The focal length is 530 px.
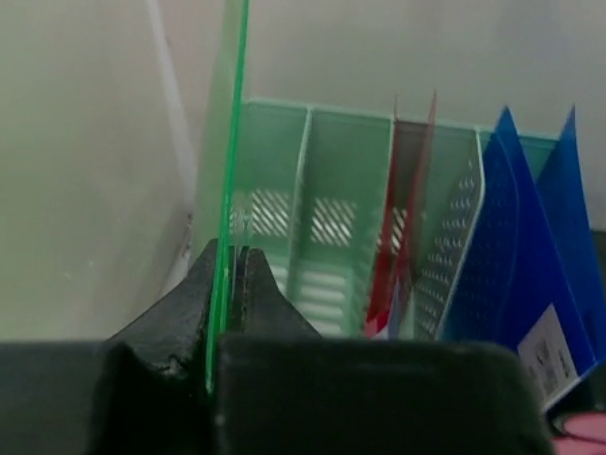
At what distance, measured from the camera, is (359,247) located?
27.15 inches

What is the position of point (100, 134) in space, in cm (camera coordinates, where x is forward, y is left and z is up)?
(47.4, 18.8, 8.6)

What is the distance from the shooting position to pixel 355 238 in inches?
26.68

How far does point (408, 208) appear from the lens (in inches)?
23.11

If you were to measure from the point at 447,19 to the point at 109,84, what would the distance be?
322 mm

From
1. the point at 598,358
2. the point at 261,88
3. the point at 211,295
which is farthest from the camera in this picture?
the point at 261,88

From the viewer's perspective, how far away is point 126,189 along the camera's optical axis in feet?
1.818

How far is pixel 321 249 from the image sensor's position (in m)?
0.707

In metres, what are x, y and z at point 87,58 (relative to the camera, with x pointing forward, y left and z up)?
(0.424, 0.182, 0.142)

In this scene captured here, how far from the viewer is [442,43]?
20.44 inches

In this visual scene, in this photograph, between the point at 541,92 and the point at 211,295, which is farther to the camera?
the point at 541,92

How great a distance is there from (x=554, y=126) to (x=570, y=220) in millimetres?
191

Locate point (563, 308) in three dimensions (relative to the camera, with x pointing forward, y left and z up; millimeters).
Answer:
(361, -168, -52)

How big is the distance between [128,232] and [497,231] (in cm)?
38.2

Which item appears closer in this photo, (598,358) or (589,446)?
(598,358)

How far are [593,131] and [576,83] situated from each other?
0.222ft

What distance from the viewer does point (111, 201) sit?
1.715 ft

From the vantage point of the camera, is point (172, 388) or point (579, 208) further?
point (579, 208)

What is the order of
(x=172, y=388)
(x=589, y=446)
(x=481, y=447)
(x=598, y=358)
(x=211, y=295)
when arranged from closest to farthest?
(x=481, y=447) → (x=172, y=388) → (x=211, y=295) → (x=598, y=358) → (x=589, y=446)

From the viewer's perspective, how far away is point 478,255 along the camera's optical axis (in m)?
0.553

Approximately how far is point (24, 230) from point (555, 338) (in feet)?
1.261

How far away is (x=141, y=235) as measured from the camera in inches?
24.45

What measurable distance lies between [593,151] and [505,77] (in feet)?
0.451
